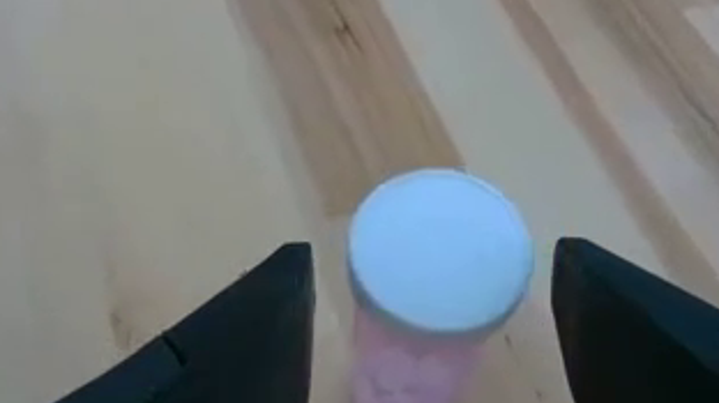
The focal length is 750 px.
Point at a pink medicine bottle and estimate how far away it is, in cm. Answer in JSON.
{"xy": [436, 238], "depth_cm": 10.8}
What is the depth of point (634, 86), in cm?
21.0
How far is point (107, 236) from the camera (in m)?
0.173
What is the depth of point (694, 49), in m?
0.219
